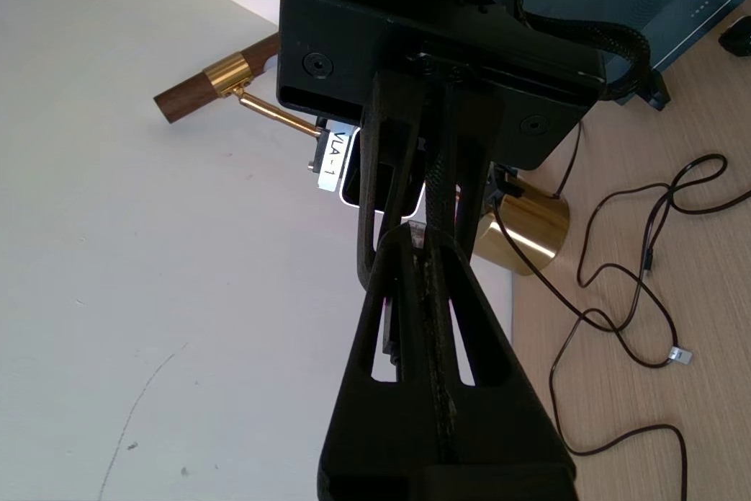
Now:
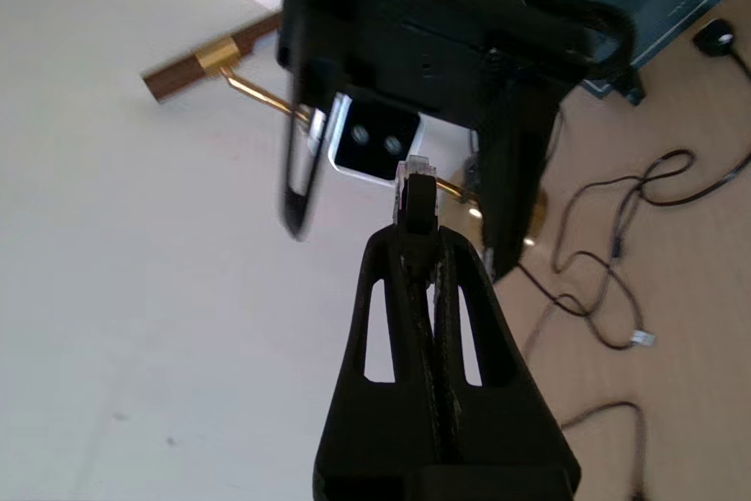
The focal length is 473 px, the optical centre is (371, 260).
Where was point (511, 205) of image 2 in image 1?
moved
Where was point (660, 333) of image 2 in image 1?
[698, 349]
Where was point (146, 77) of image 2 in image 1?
[157, 97]
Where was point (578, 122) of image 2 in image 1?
[598, 128]
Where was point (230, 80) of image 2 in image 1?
[241, 99]
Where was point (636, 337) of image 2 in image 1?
[671, 354]
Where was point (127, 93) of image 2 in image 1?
[139, 113]
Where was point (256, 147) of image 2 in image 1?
[269, 165]
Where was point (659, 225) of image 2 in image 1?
[692, 234]
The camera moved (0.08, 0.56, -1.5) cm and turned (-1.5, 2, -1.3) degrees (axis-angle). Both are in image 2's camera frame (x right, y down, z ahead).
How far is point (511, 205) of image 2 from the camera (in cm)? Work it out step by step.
Match in image 1: it moved, so can't triangulate
Depth ≈ 17.3 cm
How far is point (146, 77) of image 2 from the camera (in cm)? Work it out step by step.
Match in image 1: (157, 97)
Lens distortion: small
Corrected for the turn = (157, 97) rotated by (1.5, -2, 1.3) degrees = (139, 75)
Disparity in x = 139 − 146 = -7 px, too small to triangulate
Depth ≈ 54.8 cm
